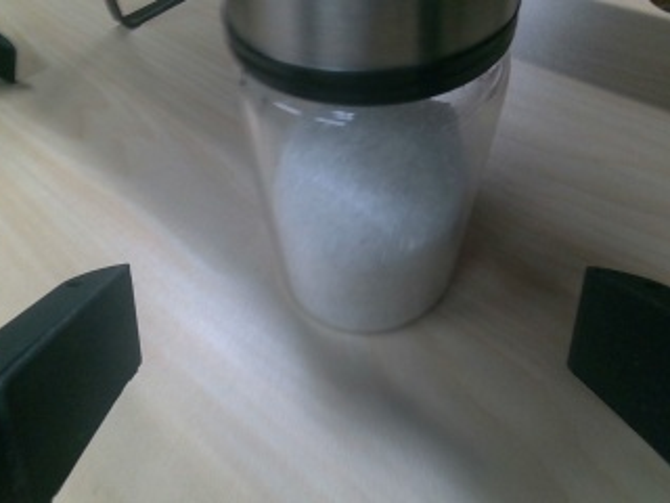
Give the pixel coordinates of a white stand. No white stand in view
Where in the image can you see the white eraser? Not in frame
Compute the depth of the jar at x=371, y=200 in camera coordinates. [centimetres] No need to be exact. 9
